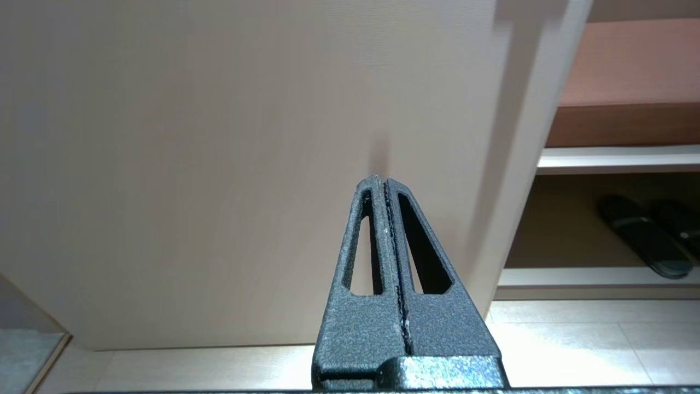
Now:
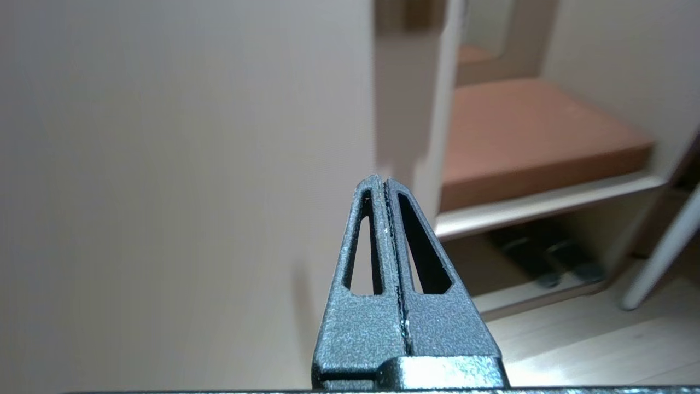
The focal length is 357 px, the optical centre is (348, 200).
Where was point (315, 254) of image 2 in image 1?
[400, 139]
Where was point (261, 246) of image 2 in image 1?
[344, 114]
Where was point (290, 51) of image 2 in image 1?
out of view
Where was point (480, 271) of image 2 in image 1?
[579, 244]
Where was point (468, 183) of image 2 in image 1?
[592, 113]
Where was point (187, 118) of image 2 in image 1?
out of view
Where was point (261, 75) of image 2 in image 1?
out of view
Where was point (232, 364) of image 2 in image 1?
[294, 256]
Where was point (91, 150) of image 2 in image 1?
out of view
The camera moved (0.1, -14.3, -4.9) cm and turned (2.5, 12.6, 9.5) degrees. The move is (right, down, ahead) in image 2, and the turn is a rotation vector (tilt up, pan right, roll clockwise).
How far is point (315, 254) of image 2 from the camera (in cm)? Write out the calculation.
Match in image 1: (400, 139)
Lens distortion: small
Corrected for the turn = (400, 139) rotated by (-2.5, -12.6, -9.5) degrees = (312, 154)
Disparity in y = 154 − 254 = -100 px
Pixels from centre = 154 − 200 = -46 px
Depth = (focal length × move down − pixels from centre × move ahead) ÷ disparity = (357 × (-14.3) − (-46) × (-4.9)) ÷ (-100) = (-5105.1 − 225.4) ÷ (-100) = -5330.5 ÷ (-100) = 53.3 cm
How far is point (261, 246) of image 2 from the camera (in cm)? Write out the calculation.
Match in image 1: (344, 114)
Lens distortion: small
Corrected for the turn = (344, 114) rotated by (-2.5, -12.6, -9.5) degrees = (251, 136)
Disparity in y = 136 − 246 = -110 px
Pixels from centre = 136 − 200 = -64 px
Depth = (focal length × move down − pixels from centre × move ahead) ÷ disparity = (357 × (-14.3) − (-64) × (-4.9)) ÷ (-110) = (-5105.1 − 313.6) ÷ (-110) = -5418.7 ÷ (-110) = 49.3 cm
